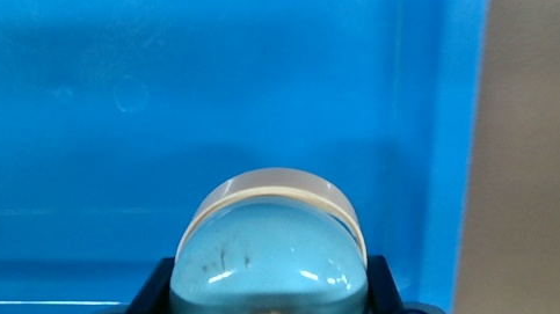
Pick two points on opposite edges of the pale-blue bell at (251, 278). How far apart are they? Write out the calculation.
True span ≈ 5.5 cm
Edges: (171, 278), (366, 278)
Span in pixels = 366 - 171 = 195 px
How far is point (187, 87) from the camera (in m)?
0.191
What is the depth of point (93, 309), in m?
0.218
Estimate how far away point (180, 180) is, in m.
0.202
